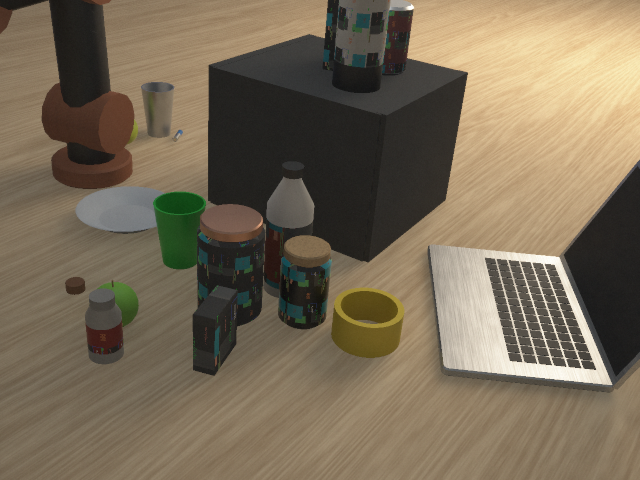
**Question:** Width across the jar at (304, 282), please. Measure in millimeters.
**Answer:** I'd say 63 millimetres.

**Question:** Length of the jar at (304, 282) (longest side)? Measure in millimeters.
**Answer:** It measures roughly 125 millimetres.

